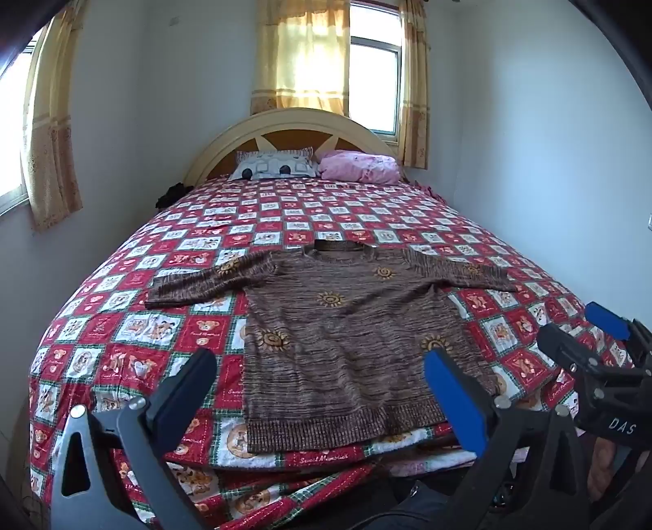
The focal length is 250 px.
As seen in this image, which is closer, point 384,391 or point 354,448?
point 354,448

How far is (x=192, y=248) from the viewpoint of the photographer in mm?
681

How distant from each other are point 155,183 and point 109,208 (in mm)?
609

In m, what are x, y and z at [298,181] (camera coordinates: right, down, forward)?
(-0.130, -0.627, 1.534)

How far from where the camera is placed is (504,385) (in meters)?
0.298

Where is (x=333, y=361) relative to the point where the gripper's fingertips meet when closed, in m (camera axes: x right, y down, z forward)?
(0.023, 0.089, 0.228)

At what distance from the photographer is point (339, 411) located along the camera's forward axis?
0.951 feet

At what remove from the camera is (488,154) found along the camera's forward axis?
5.457ft

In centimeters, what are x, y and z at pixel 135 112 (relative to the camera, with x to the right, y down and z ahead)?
(-161.6, -146.2, 138.1)

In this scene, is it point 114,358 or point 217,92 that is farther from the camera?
point 217,92

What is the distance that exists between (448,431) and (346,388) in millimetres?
160

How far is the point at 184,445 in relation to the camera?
0.230 m

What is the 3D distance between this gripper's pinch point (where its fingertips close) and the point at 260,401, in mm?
223

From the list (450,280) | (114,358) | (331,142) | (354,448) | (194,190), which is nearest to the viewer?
(354,448)

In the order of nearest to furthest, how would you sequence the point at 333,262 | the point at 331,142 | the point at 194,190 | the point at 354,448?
the point at 354,448, the point at 333,262, the point at 194,190, the point at 331,142

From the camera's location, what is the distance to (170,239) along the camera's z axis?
2.396ft

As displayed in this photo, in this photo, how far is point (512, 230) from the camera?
61.46 inches

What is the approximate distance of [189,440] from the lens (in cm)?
23.8

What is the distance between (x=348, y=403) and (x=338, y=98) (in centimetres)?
217.1

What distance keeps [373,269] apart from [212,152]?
72.55 inches

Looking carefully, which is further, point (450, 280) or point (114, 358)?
point (450, 280)

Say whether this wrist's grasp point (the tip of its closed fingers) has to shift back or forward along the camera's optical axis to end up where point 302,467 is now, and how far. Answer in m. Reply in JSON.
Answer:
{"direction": "forward", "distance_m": 0.106}

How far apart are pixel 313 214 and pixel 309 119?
126.5 centimetres

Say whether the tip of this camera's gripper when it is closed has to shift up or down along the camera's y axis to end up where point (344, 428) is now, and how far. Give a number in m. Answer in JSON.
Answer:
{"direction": "down", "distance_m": 0.153}

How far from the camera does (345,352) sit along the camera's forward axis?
37.4 cm

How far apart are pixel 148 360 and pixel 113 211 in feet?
5.708

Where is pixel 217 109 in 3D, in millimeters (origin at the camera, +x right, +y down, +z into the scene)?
(-845, -1404, 1605)
